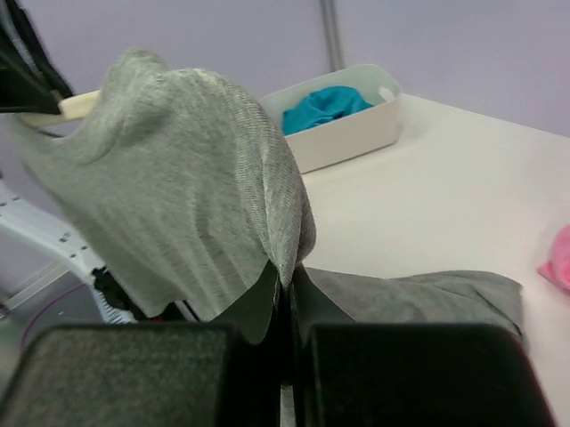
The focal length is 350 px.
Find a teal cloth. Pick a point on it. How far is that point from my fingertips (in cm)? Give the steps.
Where the fingertips would meet: at (284, 262), depth ~ 14.9 cm
Teal cloth: at (333, 102), depth ~ 80.5 cm
Forward = object depth - fingertip depth = 80.5 - 14.9 = 65.6 cm
Right of the fingertips ~ 10.6 cm
Down from the fingertips ~ -28.4 cm
Distance = sqrt(forward**2 + right**2 + down**2) = sqrt(65.6**2 + 10.6**2 + (-28.4)**2) = 72.3 cm
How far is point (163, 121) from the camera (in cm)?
13.7
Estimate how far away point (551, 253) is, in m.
0.483
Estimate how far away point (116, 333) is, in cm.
3.4
